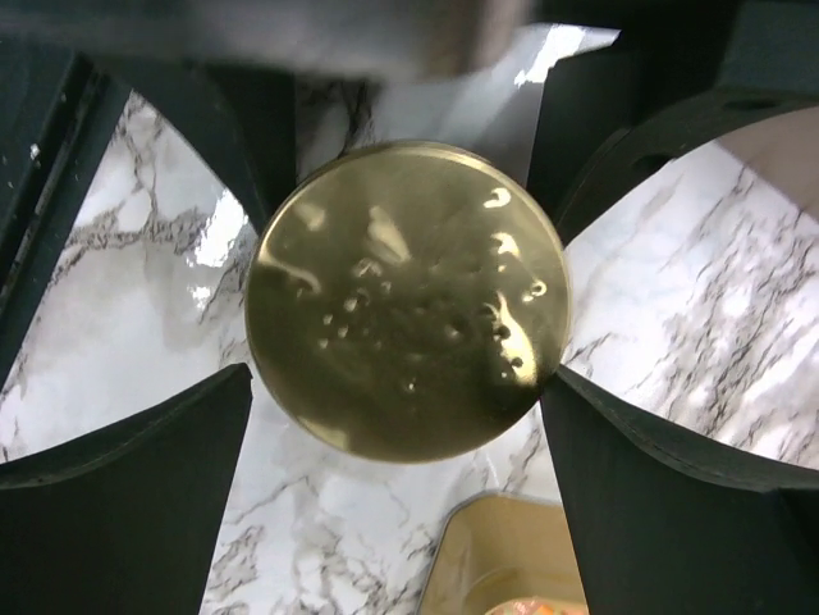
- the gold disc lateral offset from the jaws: right: 5 mm
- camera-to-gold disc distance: 123 mm
